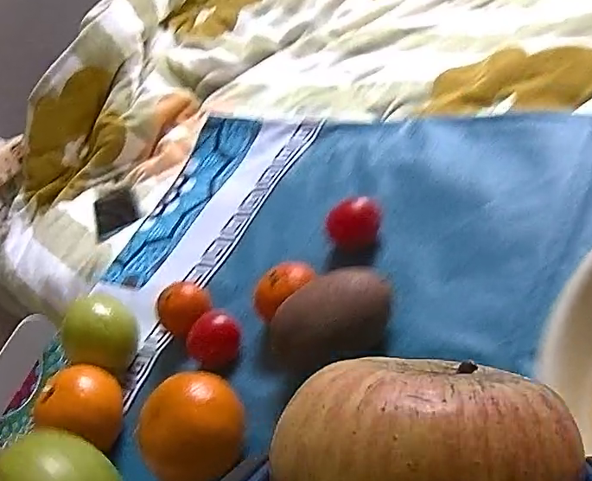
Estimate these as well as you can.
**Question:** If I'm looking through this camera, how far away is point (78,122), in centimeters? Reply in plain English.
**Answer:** Point (78,122) lies at roughly 117.6 centimetres from the camera.

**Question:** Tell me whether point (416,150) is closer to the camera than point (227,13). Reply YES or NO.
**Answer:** YES

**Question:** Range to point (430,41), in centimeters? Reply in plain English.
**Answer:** The camera depth at point (430,41) is 95.0 centimetres.

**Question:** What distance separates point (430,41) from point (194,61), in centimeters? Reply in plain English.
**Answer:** Measured point to point, point (430,41) and point (194,61) are 49.6 centimetres apart.

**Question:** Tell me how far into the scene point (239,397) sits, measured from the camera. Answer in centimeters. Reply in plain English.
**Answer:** From the look of it, point (239,397) is 34.8 centimetres from the camera.

